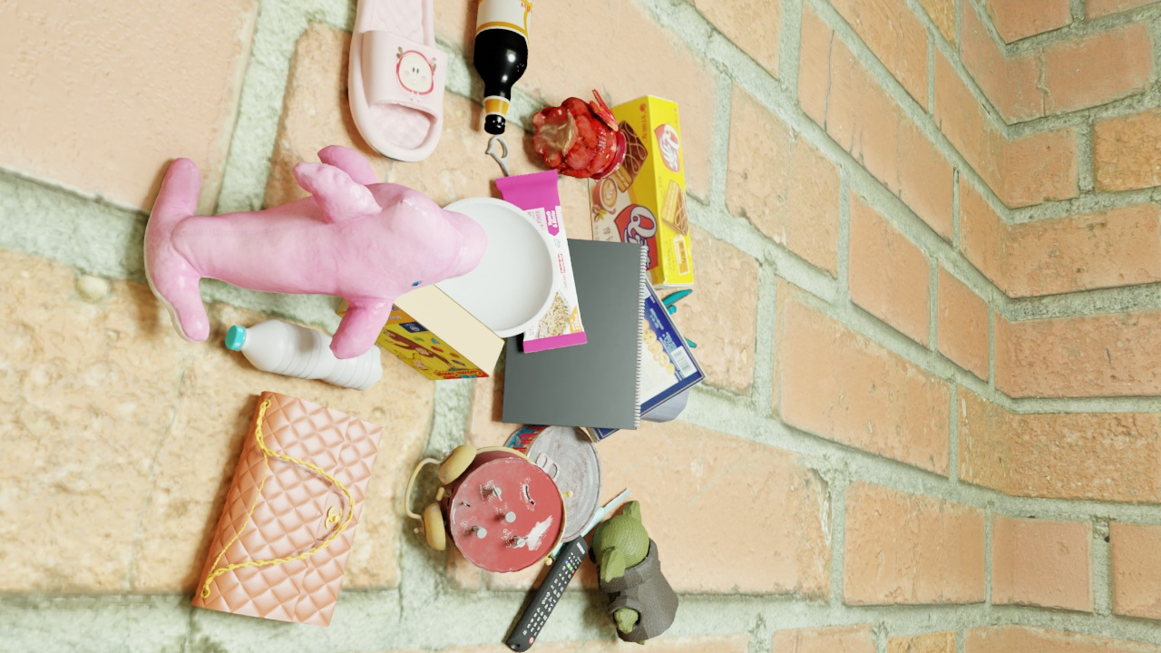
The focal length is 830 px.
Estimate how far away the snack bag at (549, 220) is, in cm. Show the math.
Endpoints: (526, 174), (555, 349)
Physical span ~ 19.3 cm
Span in pixels = sqrt((555 - 526)**2 + (349 - 174)**2) = 177 px
Depth = focal length * physical span / span in pixels = 830 * 19.3 / 177 = 90.5 cm
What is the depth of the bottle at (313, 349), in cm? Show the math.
Endpoints: (224, 338), (382, 369)
Physical span ~ 13.9 cm
Span in pixels = sqrt((382 - 224)**2 + (369 - 338)**2) = 161 px
Depth = focal length * physical span / span in pixels = 830 * 13.9 / 161 = 71.7 cm
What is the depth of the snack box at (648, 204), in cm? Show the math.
Endpoints: (638, 97), (657, 288)
Physical span ~ 23.8 cm
Span in pixels = sqrt((657 - 638)**2 + (288 - 97)**2) = 192 px
Depth = focal length * physical span / span in pixels = 830 * 23.8 / 192 = 102.9 cm
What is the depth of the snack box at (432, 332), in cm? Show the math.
Endpoints: (393, 305), (492, 373)
Physical span ~ 11.3 cm
Span in pixels = sqrt((492 - 393)**2 + (373 - 305)**2) = 120 px
Depth = focal length * physical span / span in pixels = 830 * 11.3 / 120 = 78.2 cm
